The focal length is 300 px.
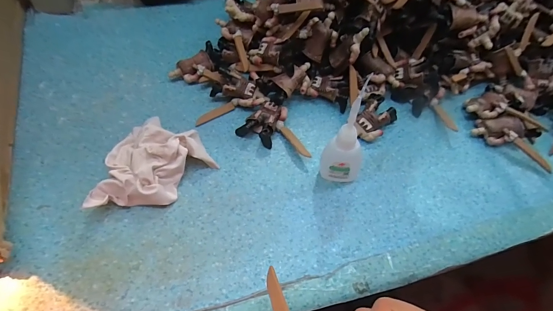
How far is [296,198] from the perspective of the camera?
0.874 feet

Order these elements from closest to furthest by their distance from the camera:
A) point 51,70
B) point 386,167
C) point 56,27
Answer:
point 386,167
point 51,70
point 56,27

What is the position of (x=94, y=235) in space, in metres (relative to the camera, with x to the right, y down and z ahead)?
(-0.145, 0.064, 0.236)

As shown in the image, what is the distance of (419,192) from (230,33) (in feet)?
0.840

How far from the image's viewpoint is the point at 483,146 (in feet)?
1.021

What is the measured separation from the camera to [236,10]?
1.056 ft

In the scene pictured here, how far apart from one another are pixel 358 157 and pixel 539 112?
0.231 m

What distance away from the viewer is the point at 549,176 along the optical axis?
297mm

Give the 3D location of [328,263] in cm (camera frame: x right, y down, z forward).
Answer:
(4.2, 8.7, 23.8)

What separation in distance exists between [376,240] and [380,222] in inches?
0.67

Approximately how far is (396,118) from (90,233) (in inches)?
11.96

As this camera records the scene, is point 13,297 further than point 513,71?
No

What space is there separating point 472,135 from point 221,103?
0.270 meters

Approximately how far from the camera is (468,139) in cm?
31.3

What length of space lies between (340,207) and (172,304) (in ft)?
0.508

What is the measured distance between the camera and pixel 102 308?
8.28 inches

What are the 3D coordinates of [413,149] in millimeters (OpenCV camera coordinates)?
(138, -6, 299)

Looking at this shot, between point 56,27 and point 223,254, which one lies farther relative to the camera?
point 56,27

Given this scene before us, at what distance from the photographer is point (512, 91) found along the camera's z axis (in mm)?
334

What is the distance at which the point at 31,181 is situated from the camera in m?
0.254

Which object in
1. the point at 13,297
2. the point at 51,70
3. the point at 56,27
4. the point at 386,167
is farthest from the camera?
the point at 56,27

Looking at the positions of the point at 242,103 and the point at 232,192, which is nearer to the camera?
the point at 232,192

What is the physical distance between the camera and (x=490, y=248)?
0.838 feet
